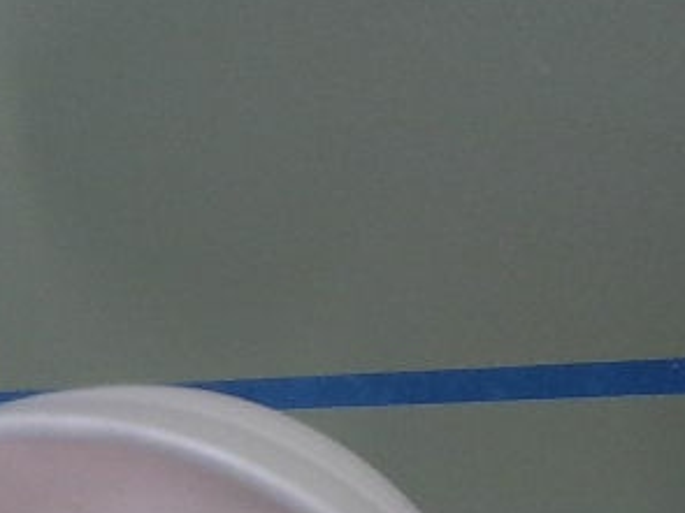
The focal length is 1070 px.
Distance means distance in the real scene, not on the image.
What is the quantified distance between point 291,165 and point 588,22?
98 mm

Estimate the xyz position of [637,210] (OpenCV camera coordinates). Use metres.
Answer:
(0.082, -0.013, 0.292)

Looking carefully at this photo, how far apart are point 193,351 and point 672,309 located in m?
0.148

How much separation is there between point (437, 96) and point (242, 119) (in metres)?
0.062

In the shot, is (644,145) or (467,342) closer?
(644,145)

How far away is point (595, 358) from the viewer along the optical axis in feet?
0.985

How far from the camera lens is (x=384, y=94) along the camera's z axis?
313 mm

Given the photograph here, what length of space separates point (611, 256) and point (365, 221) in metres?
0.073

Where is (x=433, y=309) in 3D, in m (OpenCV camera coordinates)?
(0.027, 0.016, 0.315)

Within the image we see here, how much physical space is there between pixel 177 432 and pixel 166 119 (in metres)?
0.170

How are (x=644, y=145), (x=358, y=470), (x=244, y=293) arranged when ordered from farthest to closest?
(x=244, y=293) → (x=644, y=145) → (x=358, y=470)

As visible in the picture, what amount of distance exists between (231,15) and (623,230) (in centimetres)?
13.4

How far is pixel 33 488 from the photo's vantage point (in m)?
0.200

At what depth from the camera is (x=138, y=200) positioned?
0.344 meters

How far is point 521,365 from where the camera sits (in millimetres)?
308

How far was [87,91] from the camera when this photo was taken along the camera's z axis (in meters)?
0.346

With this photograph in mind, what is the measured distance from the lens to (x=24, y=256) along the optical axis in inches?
14.16

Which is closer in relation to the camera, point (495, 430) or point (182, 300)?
point (495, 430)

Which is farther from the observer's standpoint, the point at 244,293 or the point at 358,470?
the point at 244,293

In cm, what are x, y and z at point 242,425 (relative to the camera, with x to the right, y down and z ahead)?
(-1.8, 3.0, 19.5)

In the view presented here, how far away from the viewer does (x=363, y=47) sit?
31.4 cm

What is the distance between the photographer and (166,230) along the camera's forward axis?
1.120ft

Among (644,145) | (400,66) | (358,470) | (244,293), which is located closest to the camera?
(358,470)
